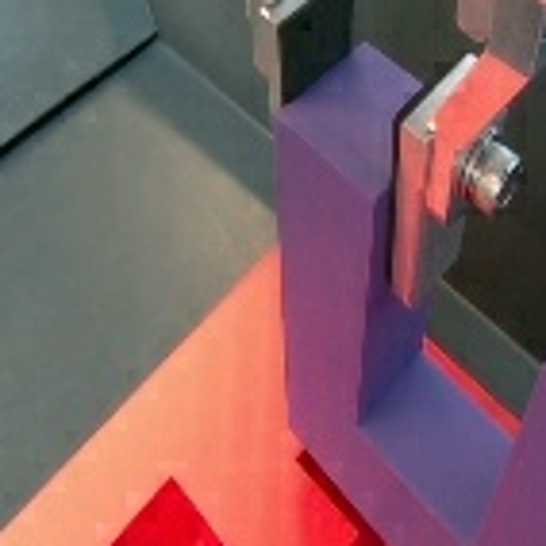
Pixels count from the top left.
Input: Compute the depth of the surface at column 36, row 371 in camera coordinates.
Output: 31.9 centimeters
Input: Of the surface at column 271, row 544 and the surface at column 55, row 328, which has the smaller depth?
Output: The surface at column 271, row 544
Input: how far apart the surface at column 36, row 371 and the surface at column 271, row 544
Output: 17.1 centimeters
